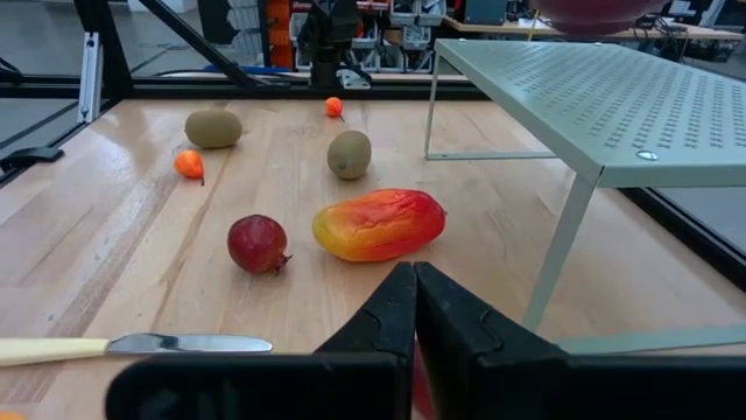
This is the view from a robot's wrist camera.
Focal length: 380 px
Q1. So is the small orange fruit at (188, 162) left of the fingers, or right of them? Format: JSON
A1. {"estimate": "left"}

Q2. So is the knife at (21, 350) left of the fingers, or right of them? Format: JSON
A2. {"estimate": "left"}

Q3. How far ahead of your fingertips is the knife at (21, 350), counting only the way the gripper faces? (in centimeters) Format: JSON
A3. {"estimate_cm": 10}

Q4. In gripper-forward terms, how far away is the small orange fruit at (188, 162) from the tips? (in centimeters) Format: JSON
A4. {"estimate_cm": 34}

